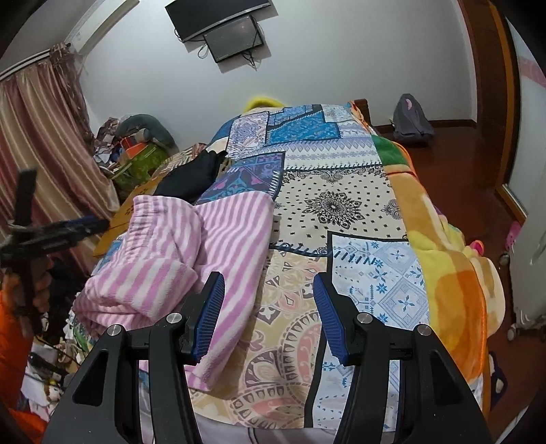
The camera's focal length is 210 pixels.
**Question:** Which is the closer of the two, the patchwork-print blanket near (345, 212) or point (347, 95)?
**Answer:** patchwork-print blanket near (345, 212)

**Question:** What's the z-distance of point (157, 113) from the camera, in cm? Leave out the unit.
**Answer:** 157.5

**Question:** Depth to point (405, 110), please. Answer in cm. Leave out the unit.
**Answer:** 117.2

